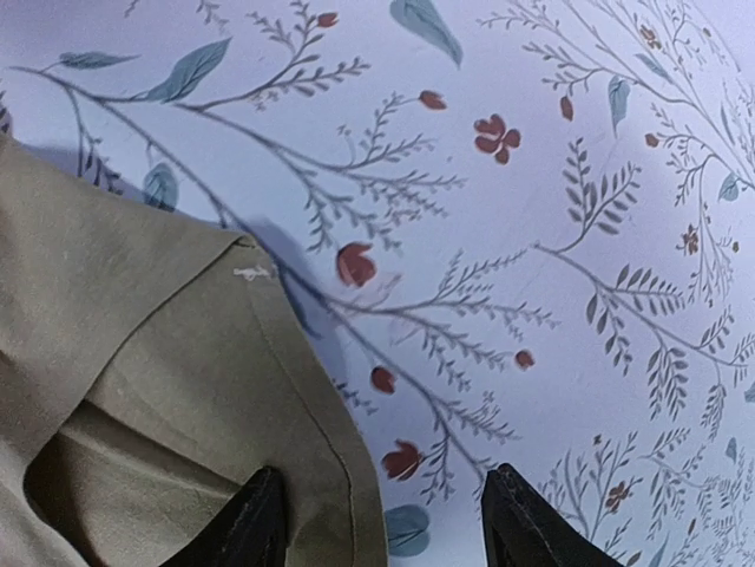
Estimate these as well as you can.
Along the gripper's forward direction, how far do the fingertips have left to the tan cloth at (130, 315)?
1.4 cm in the pointing direction.

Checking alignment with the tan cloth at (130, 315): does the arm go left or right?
Left!

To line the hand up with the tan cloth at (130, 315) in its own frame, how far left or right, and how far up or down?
You'd move 6.4 cm to the left and 4.2 cm up.

